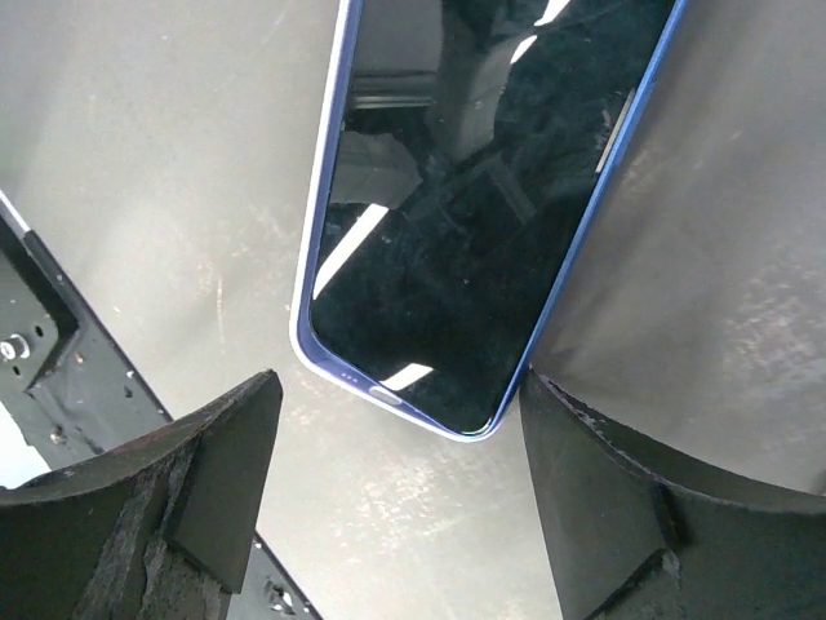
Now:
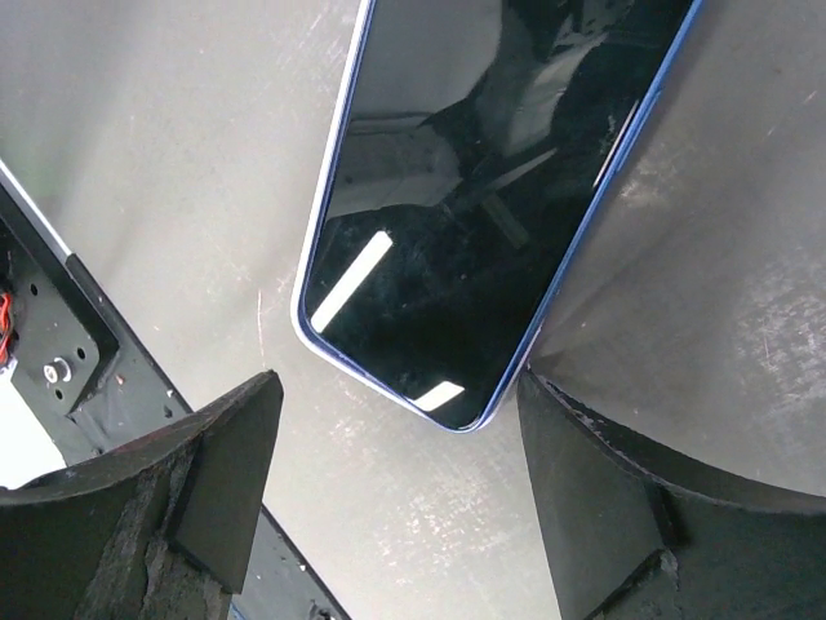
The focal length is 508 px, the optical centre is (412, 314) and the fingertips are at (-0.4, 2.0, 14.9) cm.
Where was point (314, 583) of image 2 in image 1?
[269, 560]
